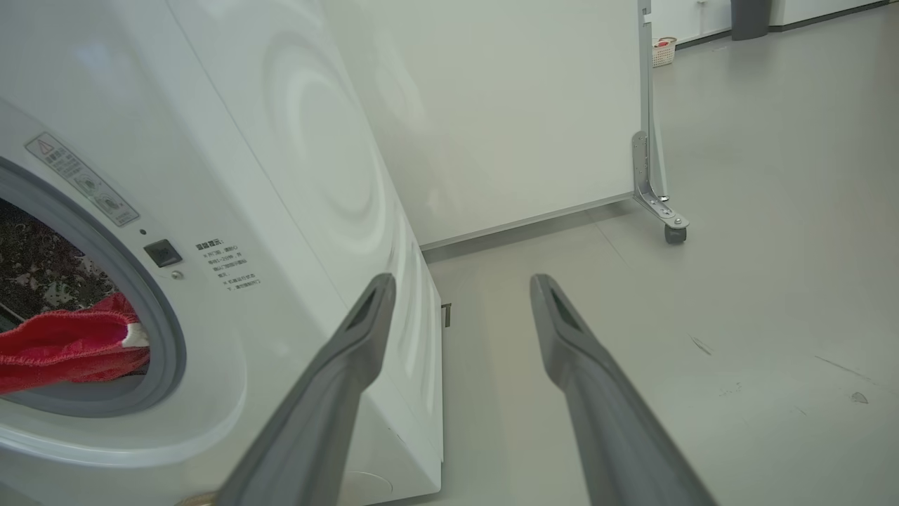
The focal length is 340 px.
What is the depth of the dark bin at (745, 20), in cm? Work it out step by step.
Real size ≈ 24.4 cm
Opposite edges: (732, 20), (769, 20)
Size in pixels = 769 - 732 = 37 px
Distance from the camera = focal length * real size / size in pixels = 340 * 24.4 / 37 = 224.2 cm
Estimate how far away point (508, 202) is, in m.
0.915
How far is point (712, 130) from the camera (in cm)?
126.8
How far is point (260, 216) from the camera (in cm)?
26.2
